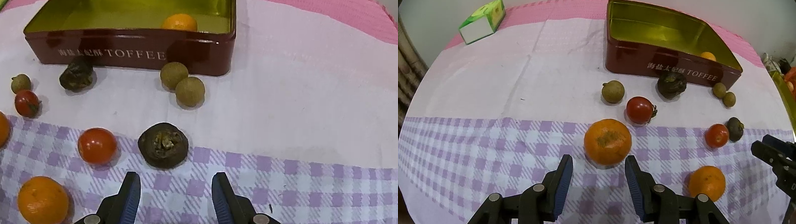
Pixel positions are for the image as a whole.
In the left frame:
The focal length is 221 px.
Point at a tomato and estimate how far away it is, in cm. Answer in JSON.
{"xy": [97, 145], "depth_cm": 15.3}
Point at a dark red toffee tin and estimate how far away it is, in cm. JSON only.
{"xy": [137, 54], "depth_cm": 20.0}
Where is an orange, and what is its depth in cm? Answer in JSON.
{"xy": [43, 201], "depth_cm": 12.8}
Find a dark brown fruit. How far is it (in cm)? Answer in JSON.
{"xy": [163, 145], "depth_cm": 15.5}
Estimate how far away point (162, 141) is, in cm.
15.6
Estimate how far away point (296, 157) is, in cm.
16.6
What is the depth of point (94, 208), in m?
0.155
